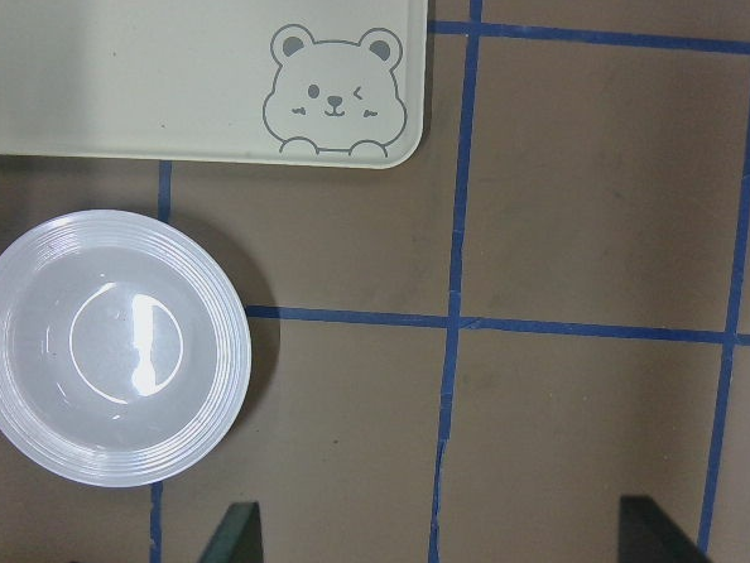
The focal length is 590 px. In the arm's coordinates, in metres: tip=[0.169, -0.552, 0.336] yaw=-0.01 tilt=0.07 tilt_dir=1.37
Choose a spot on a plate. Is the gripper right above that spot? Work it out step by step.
Plate: pixel (119, 332)
Spot straight below the gripper: (403, 352)
Error right in the picture ~ -0.235 m
Error up in the picture ~ 0.023 m
Picture right, in the arm's axes = (cos(yaw), sin(yaw)) = (cos(-0.01), sin(-0.01)) = (1.000, -0.010)
Picture up, in the arm's axes = (-sin(yaw), cos(yaw)) = (0.010, 1.000)
Move = error right * picture right + error up * picture up = -0.235 * (1.000, -0.010) + 0.023 * (0.010, 1.000) = (-0.235, 0.025) m
Target = tip + move = (0.169, -0.552) + (-0.235, 0.025) = (-0.066, -0.527) m
Distance to move = sqrt((-0.235)**2 + 0.025**2) = 0.236 m
Lined up (within 0.02 m)? 0.236 >= 0.02, so no
